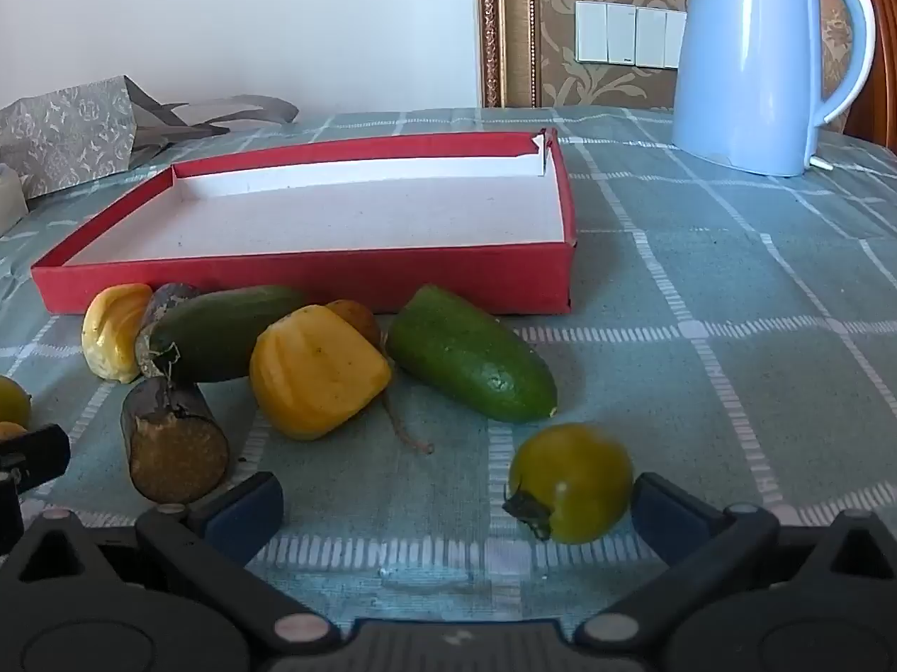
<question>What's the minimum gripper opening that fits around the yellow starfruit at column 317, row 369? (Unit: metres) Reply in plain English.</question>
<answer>The estimated width of the yellow starfruit at column 317, row 369 is 0.044m.</answer>
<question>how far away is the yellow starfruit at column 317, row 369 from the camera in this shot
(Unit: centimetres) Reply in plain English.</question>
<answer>The camera sees the yellow starfruit at column 317, row 369 at a depth of 17.1cm.</answer>
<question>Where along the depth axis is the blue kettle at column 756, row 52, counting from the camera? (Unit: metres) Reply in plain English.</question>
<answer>Relative to the camera, the blue kettle at column 756, row 52 sits at a depth of 0.368m.</answer>
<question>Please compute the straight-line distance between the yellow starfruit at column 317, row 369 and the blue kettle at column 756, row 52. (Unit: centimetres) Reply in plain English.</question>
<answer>The blue kettle at column 756, row 52 lies at a distance from the yellow starfruit at column 317, row 369 of about 46.6cm.</answer>
